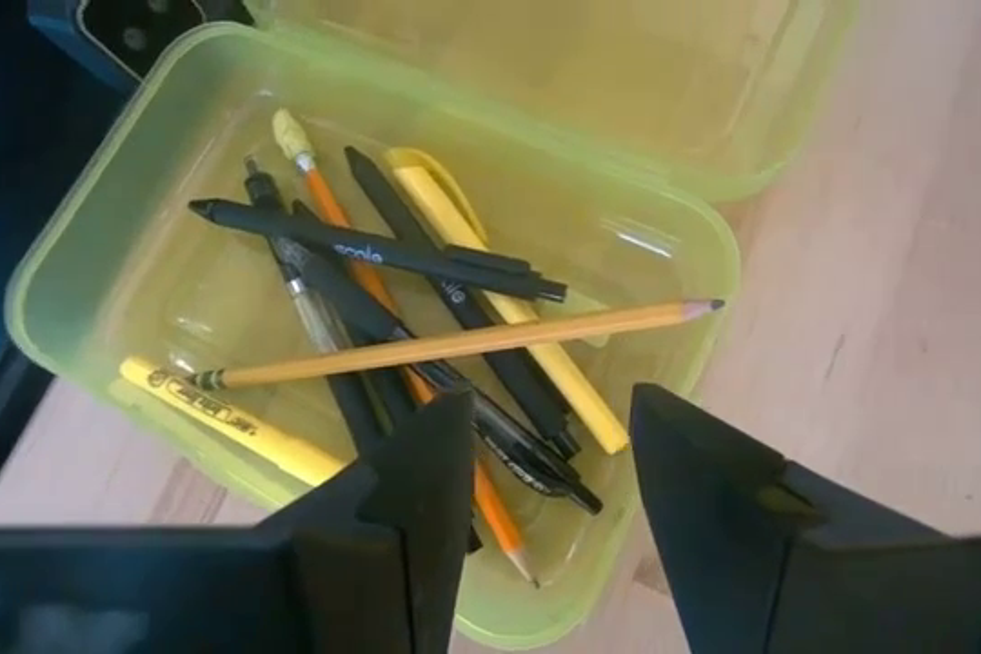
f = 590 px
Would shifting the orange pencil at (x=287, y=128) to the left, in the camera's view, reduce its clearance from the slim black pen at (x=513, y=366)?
No
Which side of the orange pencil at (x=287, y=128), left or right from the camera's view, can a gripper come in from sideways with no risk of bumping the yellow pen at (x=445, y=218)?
Left
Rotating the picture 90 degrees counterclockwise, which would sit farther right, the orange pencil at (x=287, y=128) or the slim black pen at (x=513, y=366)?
The slim black pen
